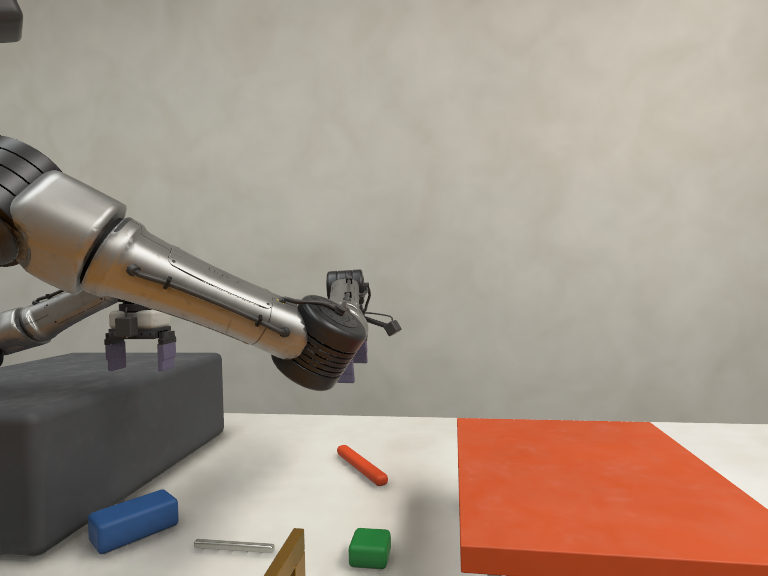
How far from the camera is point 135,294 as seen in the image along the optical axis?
0.484 meters

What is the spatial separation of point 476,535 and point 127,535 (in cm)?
62.0

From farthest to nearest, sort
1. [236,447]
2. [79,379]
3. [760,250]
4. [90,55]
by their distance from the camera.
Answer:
[90,55]
[760,250]
[236,447]
[79,379]

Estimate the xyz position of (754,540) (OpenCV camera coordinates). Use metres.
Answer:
(0.386, 0.263, 0.476)

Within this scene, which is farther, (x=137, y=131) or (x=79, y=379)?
(x=137, y=131)

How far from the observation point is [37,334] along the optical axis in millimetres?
853

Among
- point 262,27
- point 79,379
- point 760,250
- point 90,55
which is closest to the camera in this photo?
point 79,379

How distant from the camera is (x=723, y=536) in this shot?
1.591 feet

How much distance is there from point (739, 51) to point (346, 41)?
2.043 m

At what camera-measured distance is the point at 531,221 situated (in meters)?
2.480

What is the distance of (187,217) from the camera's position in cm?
278.1

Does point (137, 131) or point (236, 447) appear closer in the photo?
point (236, 447)

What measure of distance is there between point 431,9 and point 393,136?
72.0cm

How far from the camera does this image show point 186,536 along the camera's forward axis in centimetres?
79.9

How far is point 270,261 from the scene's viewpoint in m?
2.709

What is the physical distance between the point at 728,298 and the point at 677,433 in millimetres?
1504

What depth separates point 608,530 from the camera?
0.502 meters

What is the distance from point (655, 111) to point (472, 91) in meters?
0.948

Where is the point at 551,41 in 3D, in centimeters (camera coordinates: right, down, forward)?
(89.5, -131.7, 244.2)

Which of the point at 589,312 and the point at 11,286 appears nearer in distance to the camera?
the point at 589,312

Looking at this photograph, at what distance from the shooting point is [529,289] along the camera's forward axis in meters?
2.491

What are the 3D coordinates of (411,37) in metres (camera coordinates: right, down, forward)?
(0.154, -1.399, 2.552)

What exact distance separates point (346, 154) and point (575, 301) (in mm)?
1510
